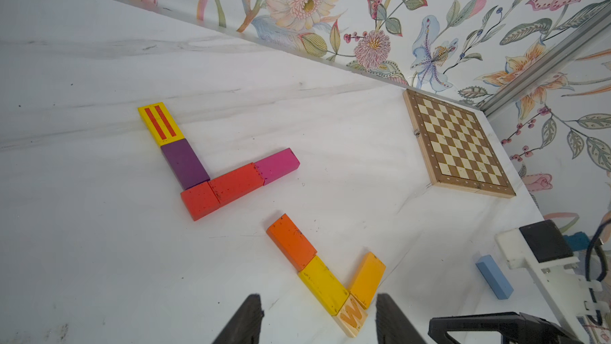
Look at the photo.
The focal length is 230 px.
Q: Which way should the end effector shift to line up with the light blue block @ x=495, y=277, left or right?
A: right
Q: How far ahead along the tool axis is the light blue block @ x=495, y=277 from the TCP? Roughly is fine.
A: 8 in
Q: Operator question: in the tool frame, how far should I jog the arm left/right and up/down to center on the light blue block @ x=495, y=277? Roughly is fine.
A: 11 in right, 8 in down
